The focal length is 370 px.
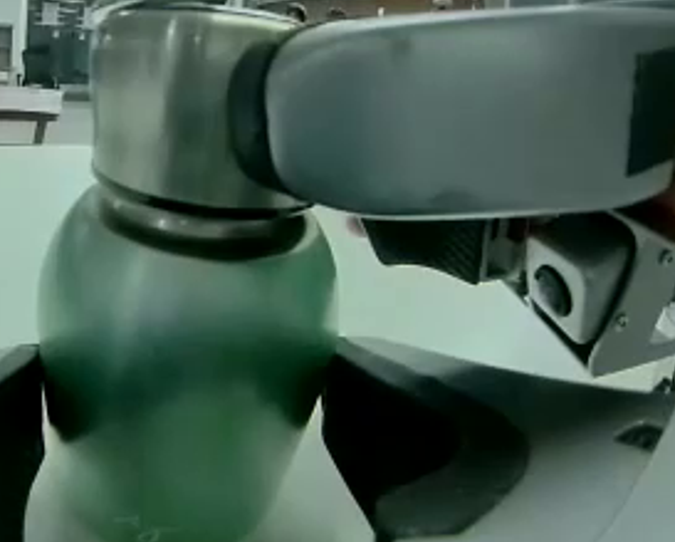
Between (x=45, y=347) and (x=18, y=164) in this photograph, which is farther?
(x=18, y=164)

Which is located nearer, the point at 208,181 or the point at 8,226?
the point at 208,181

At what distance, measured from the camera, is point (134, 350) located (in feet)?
0.235

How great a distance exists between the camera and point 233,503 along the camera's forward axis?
0.367 ft

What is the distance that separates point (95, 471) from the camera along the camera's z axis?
0.093m

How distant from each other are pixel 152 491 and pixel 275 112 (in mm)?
105

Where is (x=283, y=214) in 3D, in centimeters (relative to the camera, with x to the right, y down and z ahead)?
(-1.1, -1.1, 7.7)

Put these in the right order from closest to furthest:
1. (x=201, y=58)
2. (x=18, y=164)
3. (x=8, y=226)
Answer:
(x=201, y=58) < (x=8, y=226) < (x=18, y=164)

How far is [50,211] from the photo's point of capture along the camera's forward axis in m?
0.248

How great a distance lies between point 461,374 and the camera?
0.329ft

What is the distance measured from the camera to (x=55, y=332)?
0.244 ft

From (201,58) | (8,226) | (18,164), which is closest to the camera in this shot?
(201,58)

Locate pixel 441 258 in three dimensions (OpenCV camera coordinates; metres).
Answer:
(0.038, -0.004, 0.145)

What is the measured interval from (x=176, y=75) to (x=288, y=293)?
0.165 ft

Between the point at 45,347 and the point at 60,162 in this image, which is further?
the point at 60,162

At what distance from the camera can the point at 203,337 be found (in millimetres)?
74

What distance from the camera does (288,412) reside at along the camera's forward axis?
101mm

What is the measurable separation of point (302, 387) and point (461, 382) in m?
0.038

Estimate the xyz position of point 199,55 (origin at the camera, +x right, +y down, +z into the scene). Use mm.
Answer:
(-21, -35, 52)

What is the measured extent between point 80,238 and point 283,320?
0.158 feet

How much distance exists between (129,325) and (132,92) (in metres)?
0.047

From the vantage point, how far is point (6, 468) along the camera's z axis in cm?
7.0

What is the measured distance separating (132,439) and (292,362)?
44mm
